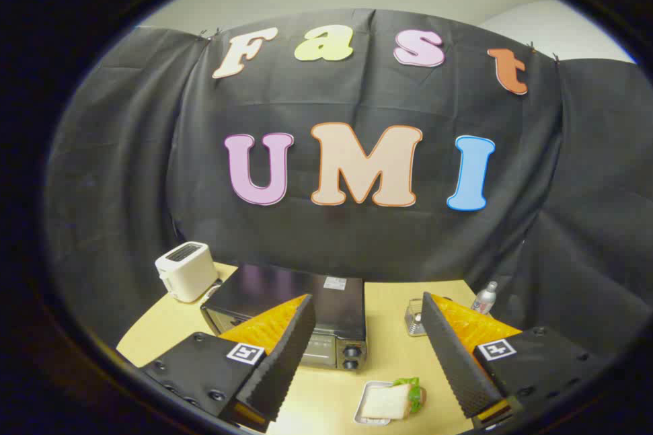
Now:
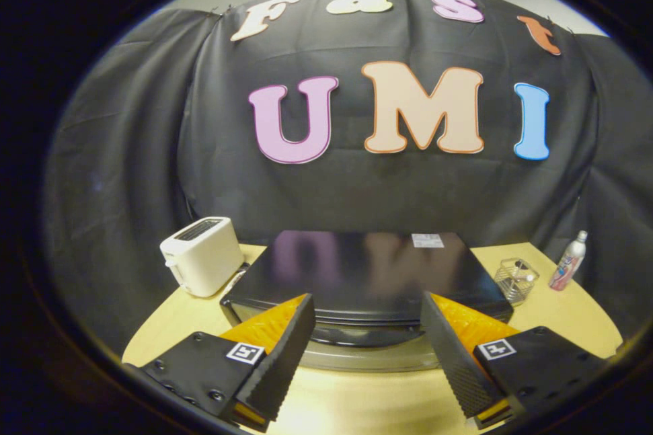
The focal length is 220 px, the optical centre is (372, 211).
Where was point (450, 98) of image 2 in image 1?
[387, 157]
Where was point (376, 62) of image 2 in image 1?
[323, 124]
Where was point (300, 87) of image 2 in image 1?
[264, 140]
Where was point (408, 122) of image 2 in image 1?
[347, 179]
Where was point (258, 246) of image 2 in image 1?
[230, 266]
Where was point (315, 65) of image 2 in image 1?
[277, 117]
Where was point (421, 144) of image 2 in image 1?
[358, 199]
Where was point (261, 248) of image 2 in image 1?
[233, 268]
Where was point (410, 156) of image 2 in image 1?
[350, 208]
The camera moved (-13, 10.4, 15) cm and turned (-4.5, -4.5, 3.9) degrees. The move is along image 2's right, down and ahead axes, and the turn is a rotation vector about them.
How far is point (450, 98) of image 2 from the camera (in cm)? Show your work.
Match in image 1: (387, 157)
Lens distortion: too large to triangulate
Depth by eye ≈ 51.5 cm
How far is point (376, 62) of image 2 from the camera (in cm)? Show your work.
Match in image 1: (323, 124)
Lens distortion: too large to triangulate
Depth by eye ≈ 48.1 cm
